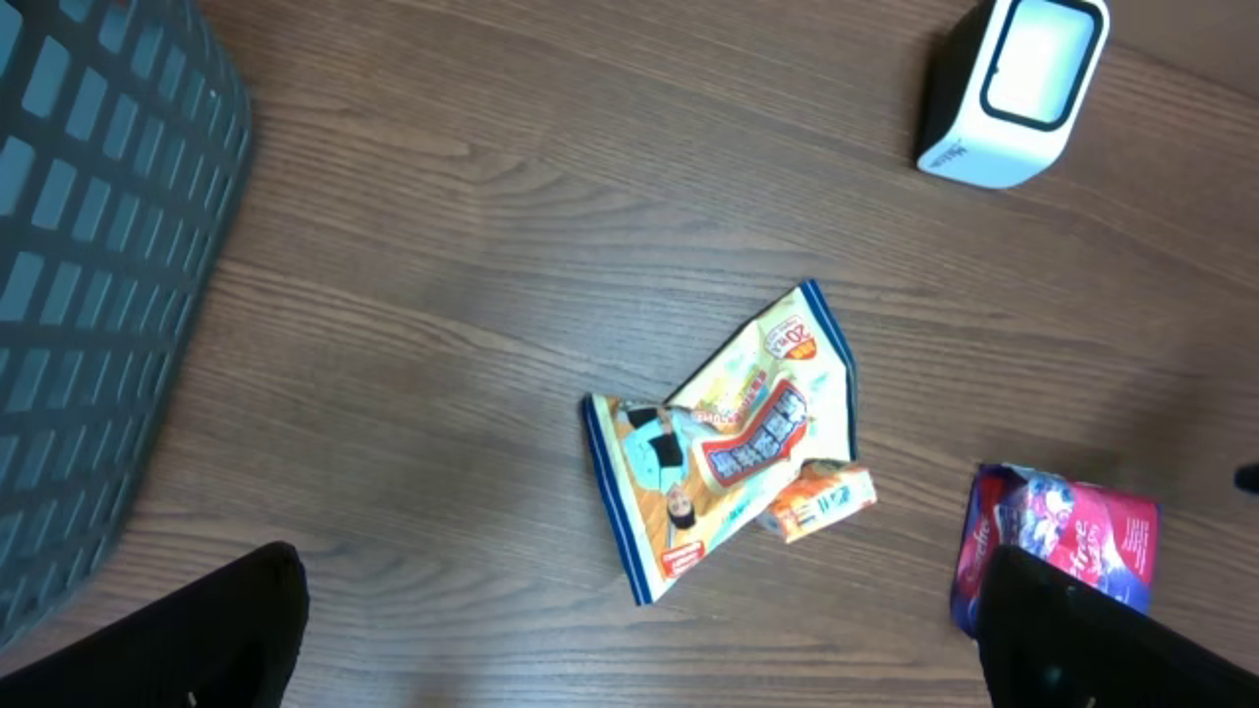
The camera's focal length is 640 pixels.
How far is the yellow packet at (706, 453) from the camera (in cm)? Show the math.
Actual size ~ 19.8 cm
Opposite edges: (606, 507), (854, 375)
Apparent size = sqrt((854 - 606)**2 + (507 - 375)**2) = 281 px
Depth = focal length * actual size / apparent size = 640 * 19.8 / 281 = 45.1 cm
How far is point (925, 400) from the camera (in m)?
0.500
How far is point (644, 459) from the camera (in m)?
0.408
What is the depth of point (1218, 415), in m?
0.546
